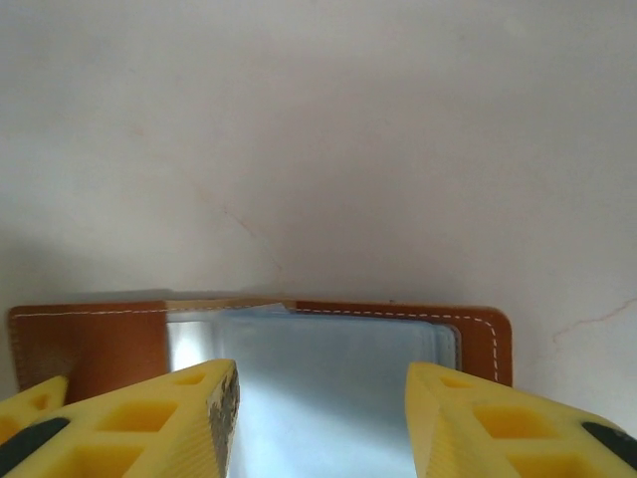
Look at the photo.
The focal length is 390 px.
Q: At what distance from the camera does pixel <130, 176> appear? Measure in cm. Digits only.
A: 12.5
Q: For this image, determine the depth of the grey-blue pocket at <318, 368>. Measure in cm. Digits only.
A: 12.0
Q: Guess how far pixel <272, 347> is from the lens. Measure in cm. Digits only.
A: 12.1
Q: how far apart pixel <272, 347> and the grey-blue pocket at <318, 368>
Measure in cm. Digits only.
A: 1.6
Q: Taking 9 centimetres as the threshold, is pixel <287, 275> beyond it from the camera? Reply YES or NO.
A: YES
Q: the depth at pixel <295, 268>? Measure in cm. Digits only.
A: 12.3
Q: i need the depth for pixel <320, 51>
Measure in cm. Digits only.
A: 11.5
